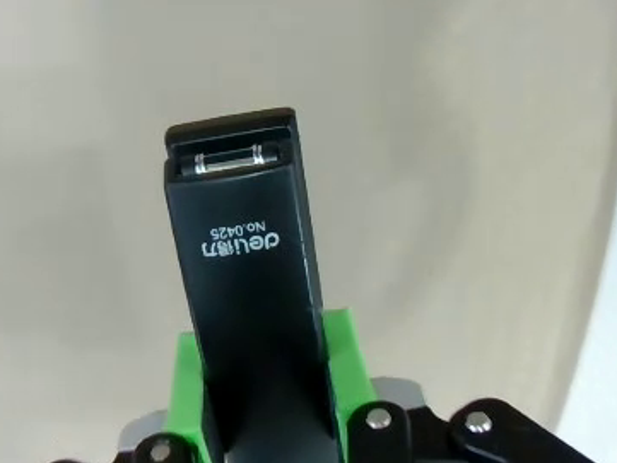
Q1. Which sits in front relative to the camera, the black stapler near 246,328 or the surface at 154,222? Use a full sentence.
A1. Looking at the black stapler near 246,328 and the surface at 154,222, the camera sits closer to the black stapler near 246,328.

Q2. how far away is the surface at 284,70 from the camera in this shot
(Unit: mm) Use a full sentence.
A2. The surface at 284,70 sits 198 mm from the camera.

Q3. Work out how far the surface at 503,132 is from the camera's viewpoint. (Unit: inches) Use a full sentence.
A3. Looking through the camera, the surface at 503,132 is about 9.0 in away.

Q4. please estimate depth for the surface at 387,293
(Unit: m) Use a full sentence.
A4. Relative to the camera, the surface at 387,293 sits at a depth of 0.252 m.

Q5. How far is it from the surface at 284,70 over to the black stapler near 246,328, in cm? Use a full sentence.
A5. The surface at 284,70 and the black stapler near 246,328 are 10.0 cm apart.

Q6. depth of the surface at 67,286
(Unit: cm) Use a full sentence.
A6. The surface at 67,286 has a depth from the camera of 21.8 cm.

